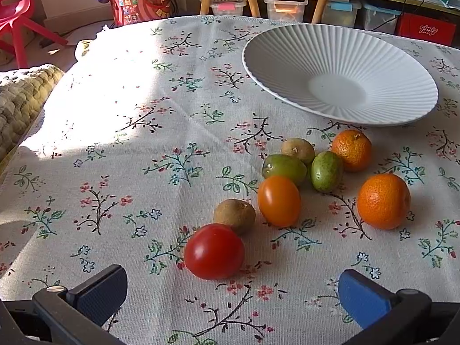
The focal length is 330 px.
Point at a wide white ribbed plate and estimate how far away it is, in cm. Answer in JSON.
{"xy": [399, 77], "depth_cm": 33.0}
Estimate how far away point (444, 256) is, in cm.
20.9
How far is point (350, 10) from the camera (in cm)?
113.4
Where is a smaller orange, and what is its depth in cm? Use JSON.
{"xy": [351, 150], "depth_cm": 25.5}
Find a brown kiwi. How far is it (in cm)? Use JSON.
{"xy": [235, 216], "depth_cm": 22.1}
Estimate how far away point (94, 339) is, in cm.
6.9
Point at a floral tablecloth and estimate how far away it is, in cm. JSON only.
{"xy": [137, 139], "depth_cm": 30.2}
